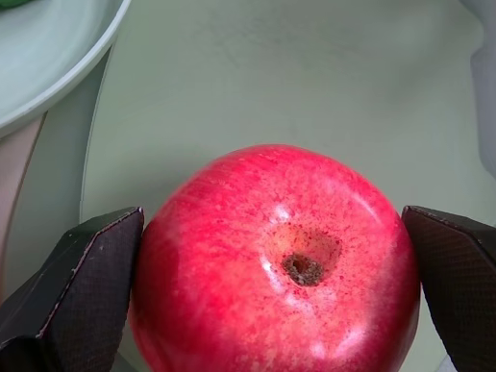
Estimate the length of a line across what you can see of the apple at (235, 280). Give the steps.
Actual span: about 6.4 cm
Opposite edges: (135, 280), (418, 280)
Span in pixels = 418 - 135 = 283 px
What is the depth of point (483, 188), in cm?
17.2
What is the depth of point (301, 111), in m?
0.169
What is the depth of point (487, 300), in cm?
6.7
